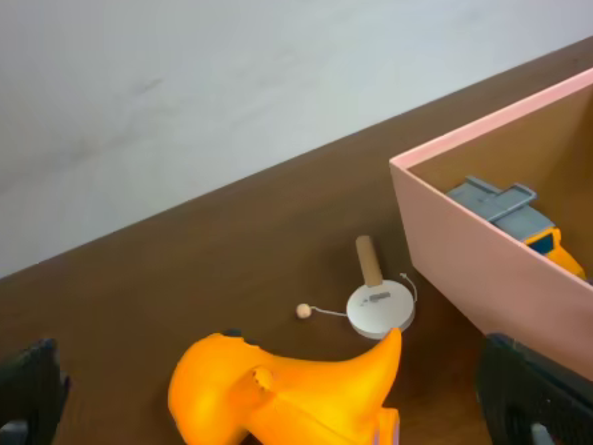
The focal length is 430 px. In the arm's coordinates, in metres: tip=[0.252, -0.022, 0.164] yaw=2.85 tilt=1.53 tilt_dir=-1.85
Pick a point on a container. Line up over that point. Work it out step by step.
Container: at (513, 279)
Spot straight below the gripper: below the image
Offset right in the image ≈ 0.096 m
Offset up in the image ≈ 0.110 m
Image right, in the arm's axes = (cos(yaw), sin(yaw)) = (cos(2.85), sin(2.85)) = (-0.958, 0.287)
Image up, in the arm's axes = (-sin(yaw), cos(yaw)) = (-0.287, -0.958)
Move = offset right × image right + offset up × image up = 0.096 × (-0.958, 0.287) + 0.110 × (-0.287, -0.958) = (-0.124, -0.078) m
Goal = tip + move = (0.252, -0.022) + (-0.124, -0.078) = (0.128, -0.100) m
Distance to move = √((-0.124)² + (-0.078)²) = 0.146 m
Lined up before the move (within 0.02 m)? 0.146 ≥ 0.02, so no
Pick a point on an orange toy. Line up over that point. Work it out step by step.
Orange toy: at (287, 379)
Spot straight below the gripper: below the image
Offset right in the image ≈ -0.030 m
Offset up in the image ≈ 0.090 m
Image right, in the arm's axes = (cos(yaw), sin(yaw)) = (cos(2.85), sin(2.85)) = (-0.958, 0.287)
Image up, in the arm's axes = (-sin(yaw), cos(yaw)) = (-0.287, -0.958)
Move = offset right × image right + offset up × image up = -0.030 × (-0.958, 0.287) + 0.090 × (-0.287, -0.958) = (0.003, -0.095) m
Goal = tip + move = (0.252, -0.022) + (0.003, -0.095) = (0.255, -0.117) m
Distance to move = √(0.003² + (-0.095)²) = 0.095 m
Lined up before the move (within 0.02 m)? 0.095 ≥ 0.02, so no
